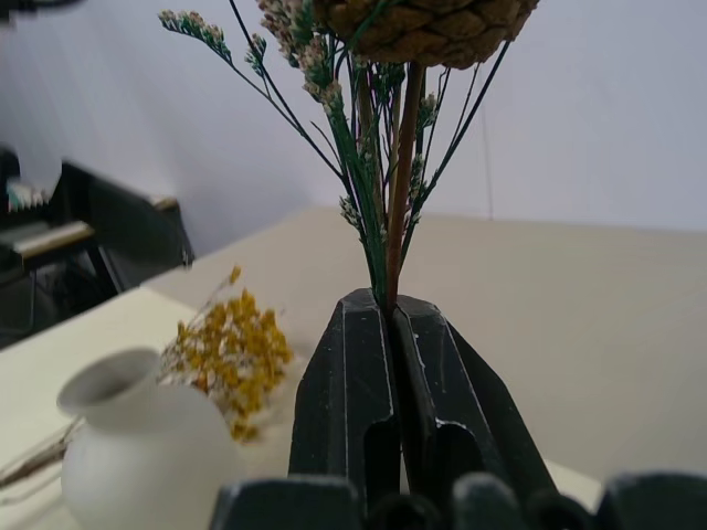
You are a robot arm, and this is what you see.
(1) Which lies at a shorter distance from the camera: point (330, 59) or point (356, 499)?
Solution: point (356, 499)
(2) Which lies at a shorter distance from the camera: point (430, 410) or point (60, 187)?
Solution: point (430, 410)
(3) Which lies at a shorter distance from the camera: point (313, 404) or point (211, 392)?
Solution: point (313, 404)
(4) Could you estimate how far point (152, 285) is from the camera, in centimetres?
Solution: 73.5 cm
